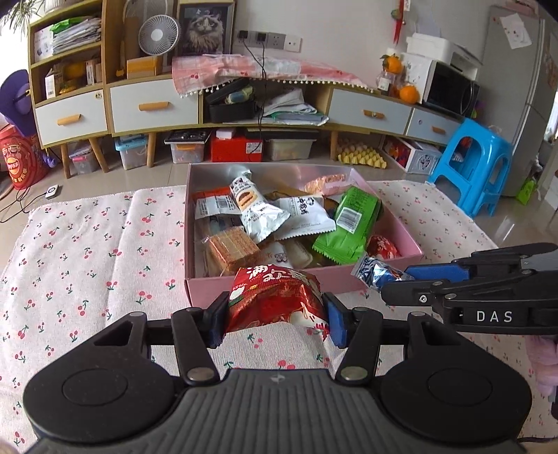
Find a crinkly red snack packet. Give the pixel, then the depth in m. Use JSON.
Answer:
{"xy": [276, 300], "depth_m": 0.123}

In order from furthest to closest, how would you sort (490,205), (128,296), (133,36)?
1. (490,205)
2. (133,36)
3. (128,296)

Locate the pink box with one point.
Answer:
(412, 260)

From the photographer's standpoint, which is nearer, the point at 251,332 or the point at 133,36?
the point at 251,332

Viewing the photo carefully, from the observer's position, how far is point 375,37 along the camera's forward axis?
3.287 feet

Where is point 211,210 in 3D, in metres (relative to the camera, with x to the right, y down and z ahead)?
(-0.069, -0.028, 0.268)

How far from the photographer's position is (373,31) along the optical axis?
98.1 cm

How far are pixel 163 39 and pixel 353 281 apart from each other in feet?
3.56

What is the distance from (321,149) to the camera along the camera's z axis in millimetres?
1277

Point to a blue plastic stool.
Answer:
(474, 171)

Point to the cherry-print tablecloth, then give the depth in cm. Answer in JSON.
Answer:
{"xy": [87, 265], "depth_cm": 23.3}

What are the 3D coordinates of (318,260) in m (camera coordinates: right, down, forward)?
(0.043, 0.024, 0.268)

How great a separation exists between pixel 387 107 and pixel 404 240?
41.16 inches

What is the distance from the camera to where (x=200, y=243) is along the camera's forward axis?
24.7cm

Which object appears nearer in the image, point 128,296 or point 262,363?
point 262,363

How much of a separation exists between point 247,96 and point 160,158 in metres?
0.48

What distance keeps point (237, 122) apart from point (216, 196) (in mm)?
786

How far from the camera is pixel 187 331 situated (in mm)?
81

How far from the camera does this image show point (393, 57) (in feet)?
3.21

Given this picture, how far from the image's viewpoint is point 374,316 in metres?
0.09

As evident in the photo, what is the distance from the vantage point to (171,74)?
76.2 centimetres
